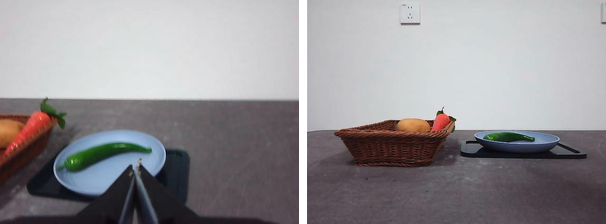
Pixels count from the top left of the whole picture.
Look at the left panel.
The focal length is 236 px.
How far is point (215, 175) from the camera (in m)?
0.401
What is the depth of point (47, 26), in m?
0.727
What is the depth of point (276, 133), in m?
0.510
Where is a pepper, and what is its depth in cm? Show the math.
Position in the image: (105, 153)
Opposite edges: (58, 165), (139, 145)
Span in the image = √((139 - 58)² + (165 - 145)²) = 83 px
Real span ≈ 15.5 cm
Depth = focal length · real span / span in the image = 236 · 15.5 / 83 = 44.1 cm
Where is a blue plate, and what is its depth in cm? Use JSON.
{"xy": [95, 181], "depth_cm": 40.6}
